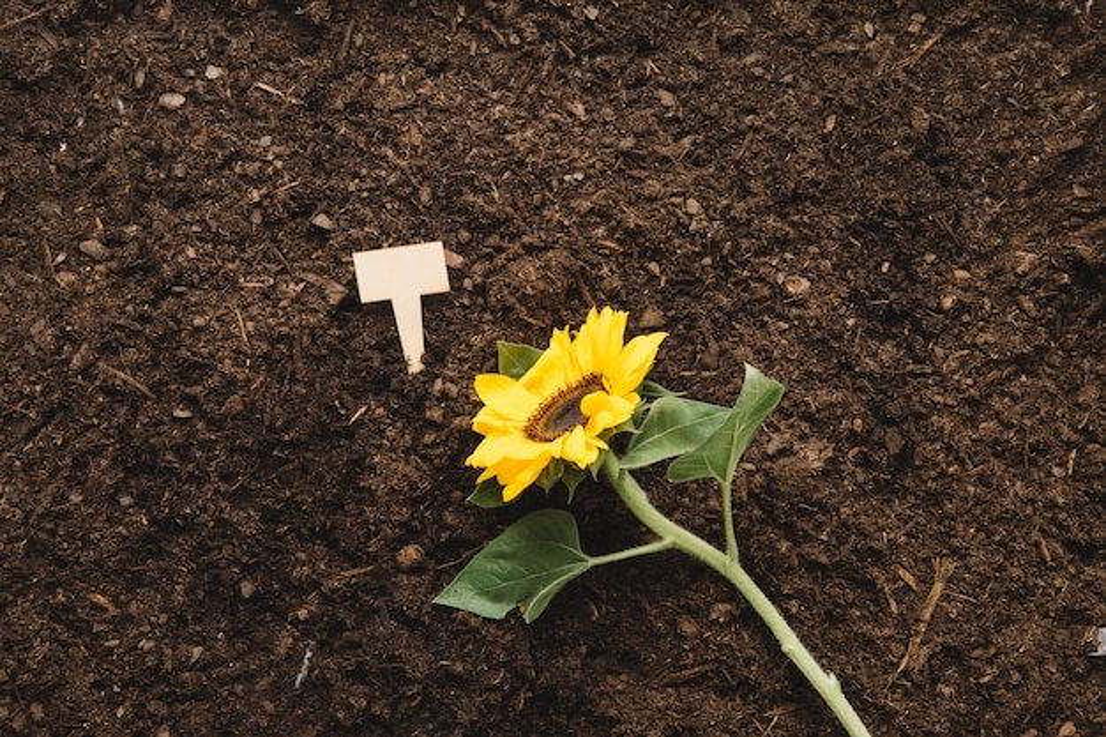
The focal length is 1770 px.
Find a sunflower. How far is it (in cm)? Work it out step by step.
Location: (560, 402)
Endpoints: (477, 479), (663, 333)
Span in pixels = sqrt((663 - 477)^2 + (479 - 333)^2) = 236 px
Physical span: about 14.5 cm
Distance from the camera = focal length * physical span / span in pixels = 1770 * 14.5 / 236 = 108.8 cm
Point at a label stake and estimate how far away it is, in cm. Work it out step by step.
Location: (403, 288)
Endpoints: (396, 248), (417, 372)
Span in pixels = sqrt((417 - 396)^2 + (372 - 248)^2) = 126 px
Physical span: about 8.2 cm
Distance from the camera = focal length * physical span / span in pixels = 1770 * 8.2 / 126 = 115.2 cm
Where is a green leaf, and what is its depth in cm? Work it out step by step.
Location: (520, 568)
Endpoints: (435, 603), (578, 532)
Span in pixels = sqrt((578 - 435)^2 + (603 - 532)^2) = 160 px
Physical span: about 10.0 cm
Distance from the camera = focal length * physical span / span in pixels = 1770 * 10.0 / 160 = 110.6 cm
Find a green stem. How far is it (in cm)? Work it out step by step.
Location: (633, 552)
Endpoints: (590, 562), (674, 541)
Span in pixels = sqrt((674 - 590)^2 + (562 - 541)^2) = 87 px
Physical span: about 5.4 cm
Distance from the camera = focal length * physical span / span in pixels = 1770 * 5.4 / 87 = 109.9 cm
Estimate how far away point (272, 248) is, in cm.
116.6
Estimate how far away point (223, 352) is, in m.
1.152
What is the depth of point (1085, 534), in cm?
115.1
